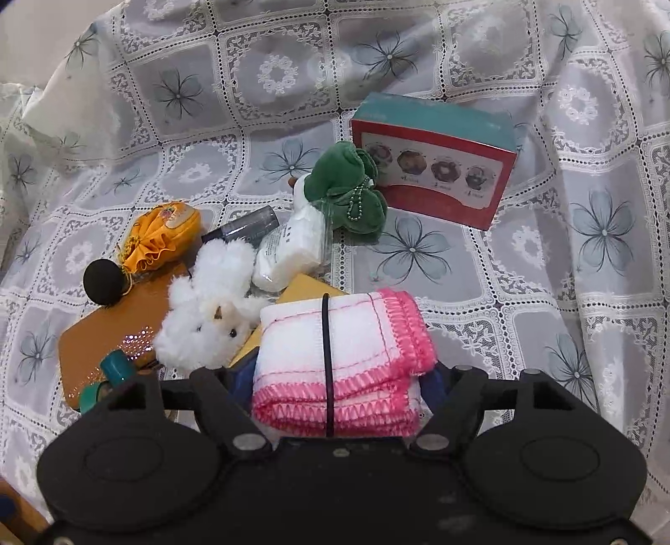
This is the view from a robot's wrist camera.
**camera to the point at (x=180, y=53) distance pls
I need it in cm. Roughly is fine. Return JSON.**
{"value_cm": 25}

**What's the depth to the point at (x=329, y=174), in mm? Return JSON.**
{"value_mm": 231}

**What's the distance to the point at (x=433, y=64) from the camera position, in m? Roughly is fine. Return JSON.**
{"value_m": 0.26}

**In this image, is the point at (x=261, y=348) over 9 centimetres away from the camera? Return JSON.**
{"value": true}

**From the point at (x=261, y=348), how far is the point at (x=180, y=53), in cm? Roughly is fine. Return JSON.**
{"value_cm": 34}

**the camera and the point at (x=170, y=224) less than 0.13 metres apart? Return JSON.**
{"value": false}

